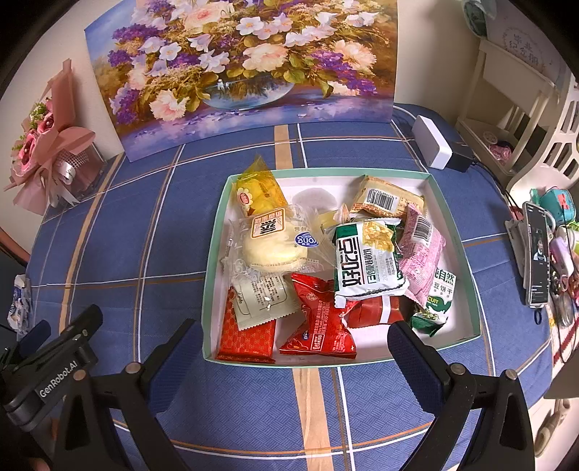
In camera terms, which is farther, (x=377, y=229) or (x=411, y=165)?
(x=411, y=165)

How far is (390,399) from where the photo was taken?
0.177 meters

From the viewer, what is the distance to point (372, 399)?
179 millimetres

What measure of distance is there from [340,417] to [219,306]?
174mm

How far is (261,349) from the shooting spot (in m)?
0.199

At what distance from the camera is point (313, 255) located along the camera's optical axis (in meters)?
0.180

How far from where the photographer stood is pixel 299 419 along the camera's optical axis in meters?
0.177

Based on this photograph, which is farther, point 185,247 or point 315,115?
point 315,115

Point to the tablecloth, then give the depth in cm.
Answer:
(145,232), 29.1 cm

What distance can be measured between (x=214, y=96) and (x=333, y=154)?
24.9 cm

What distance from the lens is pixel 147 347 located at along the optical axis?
0.215 meters

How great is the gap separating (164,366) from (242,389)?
161 mm

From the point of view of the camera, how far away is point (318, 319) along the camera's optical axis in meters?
0.171

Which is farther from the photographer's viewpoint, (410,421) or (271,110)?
(271,110)

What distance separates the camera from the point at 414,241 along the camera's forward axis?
19.1 cm

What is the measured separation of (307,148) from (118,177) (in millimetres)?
431

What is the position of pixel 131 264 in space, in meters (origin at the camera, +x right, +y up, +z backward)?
(-0.242, -0.015, -0.269)

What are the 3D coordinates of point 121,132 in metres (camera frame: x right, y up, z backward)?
(-0.380, 0.270, -0.325)
